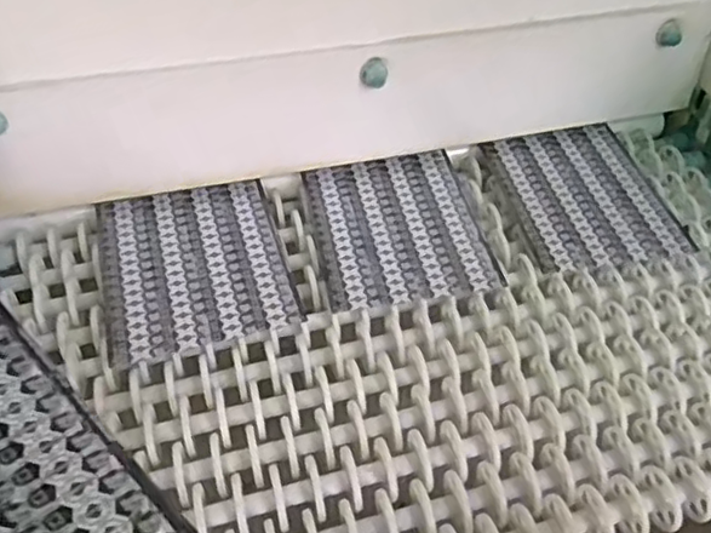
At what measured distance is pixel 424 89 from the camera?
0.668 metres

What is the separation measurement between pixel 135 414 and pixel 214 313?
0.307 feet

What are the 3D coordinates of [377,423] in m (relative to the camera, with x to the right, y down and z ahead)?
(0.017, 0.112, 0.535)

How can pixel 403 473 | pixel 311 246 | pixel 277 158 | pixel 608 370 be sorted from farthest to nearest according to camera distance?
pixel 277 158, pixel 311 246, pixel 608 370, pixel 403 473

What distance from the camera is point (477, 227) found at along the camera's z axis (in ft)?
2.117

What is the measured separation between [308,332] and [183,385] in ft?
0.322

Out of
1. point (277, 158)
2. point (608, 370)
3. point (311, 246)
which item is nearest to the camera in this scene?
point (608, 370)

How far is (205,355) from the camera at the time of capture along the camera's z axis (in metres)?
0.558

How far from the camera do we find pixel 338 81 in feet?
2.122

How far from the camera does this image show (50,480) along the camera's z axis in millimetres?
301

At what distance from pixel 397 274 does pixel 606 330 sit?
0.174 m

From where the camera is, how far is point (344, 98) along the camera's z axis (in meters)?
0.657

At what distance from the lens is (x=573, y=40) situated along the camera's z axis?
2.179 ft

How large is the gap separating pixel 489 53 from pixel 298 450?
38.4 cm

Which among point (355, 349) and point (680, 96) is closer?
point (355, 349)

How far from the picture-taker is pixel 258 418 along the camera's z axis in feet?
1.710

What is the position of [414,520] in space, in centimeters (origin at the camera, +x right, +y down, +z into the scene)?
(3.9, 16.0, 47.2)

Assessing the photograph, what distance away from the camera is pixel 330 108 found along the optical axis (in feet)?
2.198

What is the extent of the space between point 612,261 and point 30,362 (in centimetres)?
46.0

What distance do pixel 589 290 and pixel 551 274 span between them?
33 mm

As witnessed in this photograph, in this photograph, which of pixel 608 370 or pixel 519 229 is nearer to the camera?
pixel 608 370

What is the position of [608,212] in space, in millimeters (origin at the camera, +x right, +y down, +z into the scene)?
(231, -49, 656)

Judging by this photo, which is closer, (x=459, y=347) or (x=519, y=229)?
(x=459, y=347)
